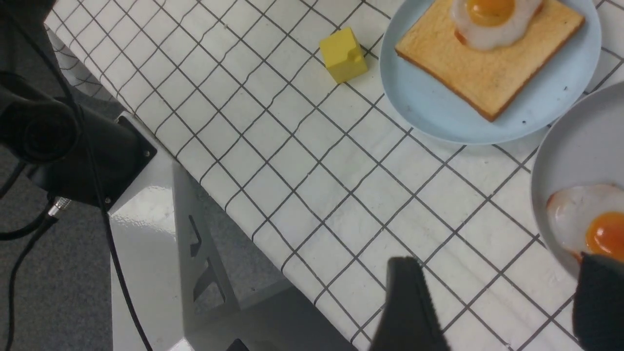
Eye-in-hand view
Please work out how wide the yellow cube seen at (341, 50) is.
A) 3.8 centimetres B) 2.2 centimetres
A
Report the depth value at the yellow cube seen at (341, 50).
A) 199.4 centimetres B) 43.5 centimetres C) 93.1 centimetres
B
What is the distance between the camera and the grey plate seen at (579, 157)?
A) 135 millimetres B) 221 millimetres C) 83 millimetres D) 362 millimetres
D
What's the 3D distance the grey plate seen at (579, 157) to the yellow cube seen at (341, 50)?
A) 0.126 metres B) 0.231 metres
B
